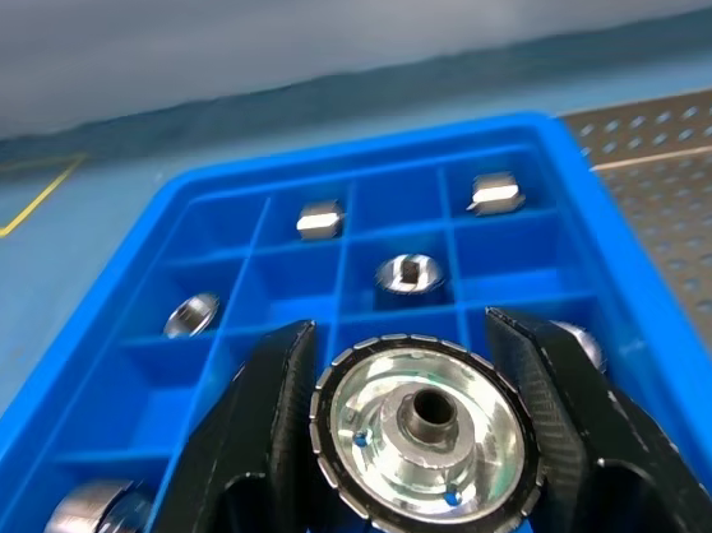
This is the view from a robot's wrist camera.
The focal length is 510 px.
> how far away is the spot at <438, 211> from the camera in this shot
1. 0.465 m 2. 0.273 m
2. 0.273 m
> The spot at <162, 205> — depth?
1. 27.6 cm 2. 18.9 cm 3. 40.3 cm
1. 27.6 cm
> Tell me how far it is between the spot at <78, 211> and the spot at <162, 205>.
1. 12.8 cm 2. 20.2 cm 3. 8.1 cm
2. 20.2 cm
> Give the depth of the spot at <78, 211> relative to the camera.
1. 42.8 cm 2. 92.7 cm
1. 42.8 cm
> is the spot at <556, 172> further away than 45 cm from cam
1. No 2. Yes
1. No
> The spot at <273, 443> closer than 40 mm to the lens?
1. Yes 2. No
2. No
